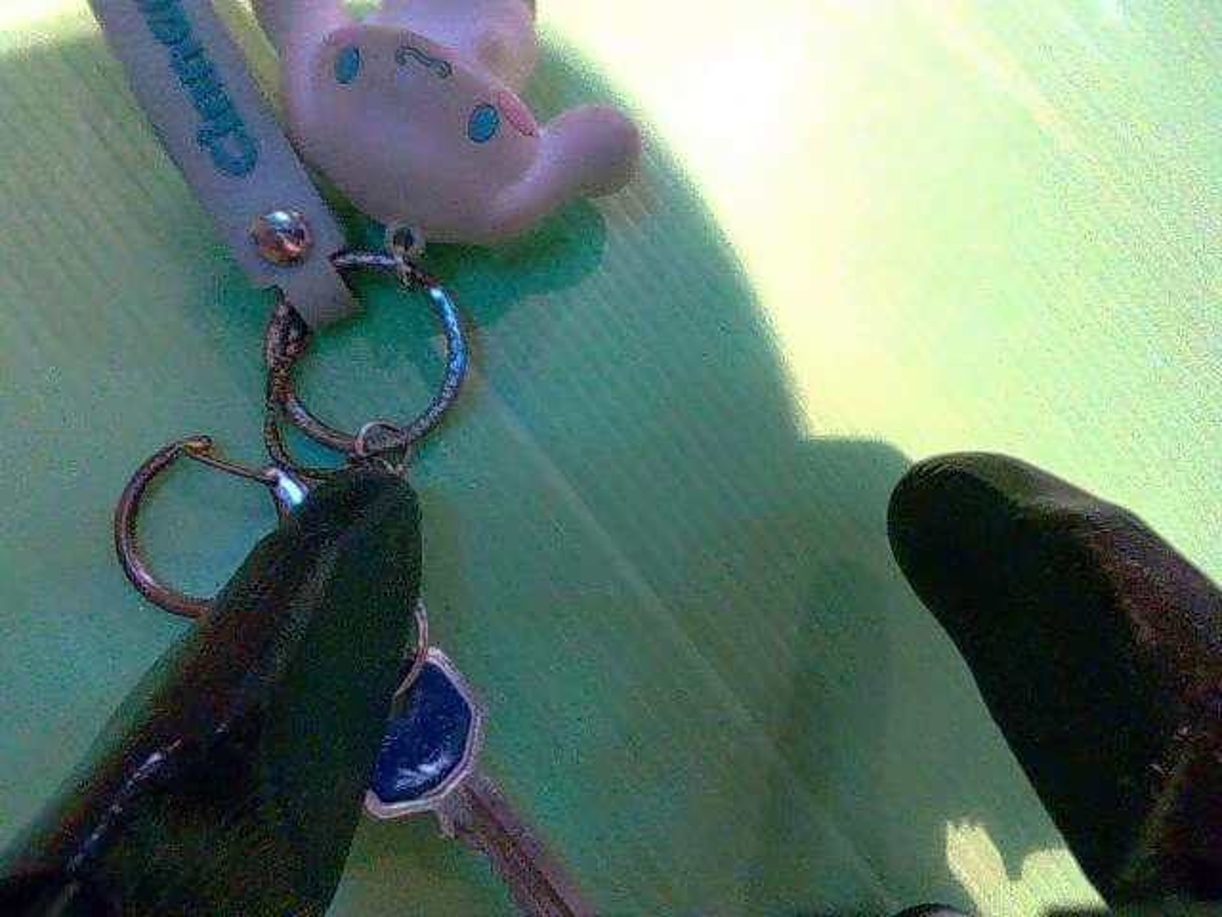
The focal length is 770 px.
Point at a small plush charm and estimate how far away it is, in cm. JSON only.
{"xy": [405, 109], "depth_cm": 9.2}
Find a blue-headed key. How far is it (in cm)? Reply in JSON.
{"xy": [426, 772], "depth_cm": 9.6}
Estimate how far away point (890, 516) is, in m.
0.102
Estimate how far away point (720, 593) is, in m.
0.110
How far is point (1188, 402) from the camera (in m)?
0.128
